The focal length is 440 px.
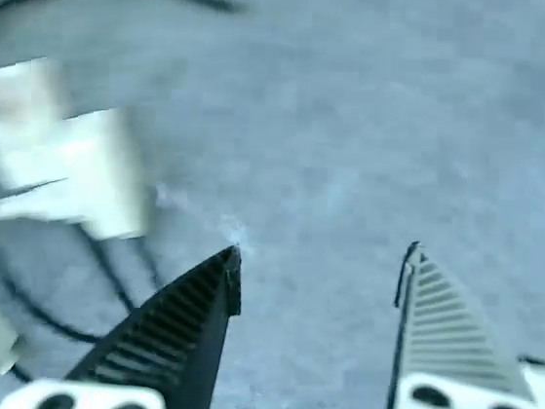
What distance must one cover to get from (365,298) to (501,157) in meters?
0.094

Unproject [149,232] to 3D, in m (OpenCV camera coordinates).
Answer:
(-0.061, 0.014, 0.219)

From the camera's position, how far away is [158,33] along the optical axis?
0.182 meters

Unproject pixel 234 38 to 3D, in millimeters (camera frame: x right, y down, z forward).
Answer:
(-16, -69, 182)

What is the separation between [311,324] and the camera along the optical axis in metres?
0.238

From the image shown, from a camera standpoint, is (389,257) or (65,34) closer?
(65,34)

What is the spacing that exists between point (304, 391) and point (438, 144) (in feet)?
0.521

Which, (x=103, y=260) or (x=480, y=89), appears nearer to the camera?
(x=480, y=89)

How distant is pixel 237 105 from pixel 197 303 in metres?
0.110

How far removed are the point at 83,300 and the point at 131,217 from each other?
0.263 feet

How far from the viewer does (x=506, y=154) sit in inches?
7.73

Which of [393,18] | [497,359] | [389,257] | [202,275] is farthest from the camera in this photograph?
[389,257]

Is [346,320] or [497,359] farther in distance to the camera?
[346,320]

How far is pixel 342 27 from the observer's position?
17.9 centimetres

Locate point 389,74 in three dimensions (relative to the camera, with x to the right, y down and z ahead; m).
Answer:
(0.049, -0.055, 0.185)

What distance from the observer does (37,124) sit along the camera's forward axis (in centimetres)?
17.8

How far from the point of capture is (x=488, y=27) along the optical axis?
177mm

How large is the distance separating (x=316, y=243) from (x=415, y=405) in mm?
146

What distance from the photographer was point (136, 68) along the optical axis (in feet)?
0.616

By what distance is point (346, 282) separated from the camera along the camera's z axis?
227 millimetres

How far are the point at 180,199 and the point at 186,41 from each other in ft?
0.236

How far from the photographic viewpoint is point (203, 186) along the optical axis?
0.208 metres

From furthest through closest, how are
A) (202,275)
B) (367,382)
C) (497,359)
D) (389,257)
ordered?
(367,382) → (389,257) → (202,275) → (497,359)
